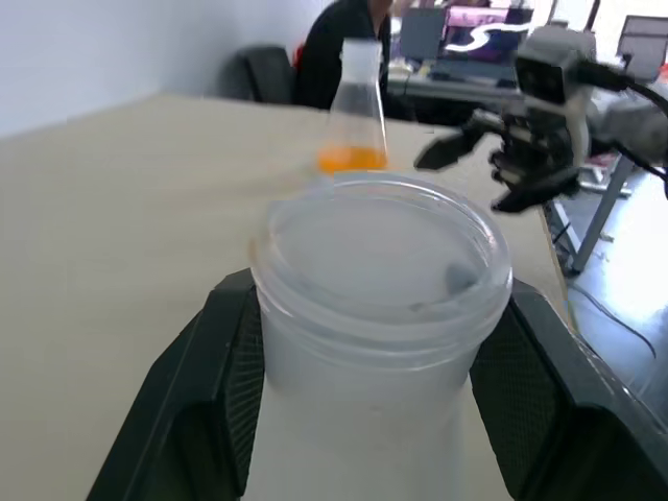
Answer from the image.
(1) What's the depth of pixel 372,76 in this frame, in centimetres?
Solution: I'd estimate 42.1 centimetres.
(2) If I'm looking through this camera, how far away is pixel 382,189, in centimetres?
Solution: Close to 9.2 centimetres.
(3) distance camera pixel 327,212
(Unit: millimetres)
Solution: Looks like 86 millimetres.
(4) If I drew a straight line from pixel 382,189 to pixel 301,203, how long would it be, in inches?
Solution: Roughly 0.7 inches in a straight line.
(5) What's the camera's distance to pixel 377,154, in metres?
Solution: 0.463 metres or so.
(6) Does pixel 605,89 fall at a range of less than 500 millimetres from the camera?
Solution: Yes
